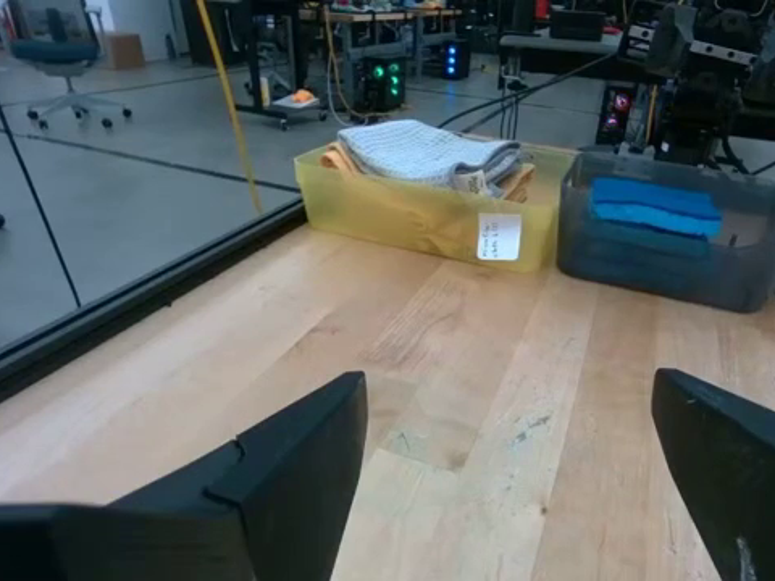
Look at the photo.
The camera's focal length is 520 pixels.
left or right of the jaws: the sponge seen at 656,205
Right for the sponge seen at 656,205.

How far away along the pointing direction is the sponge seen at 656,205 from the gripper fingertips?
33.9 cm or so.

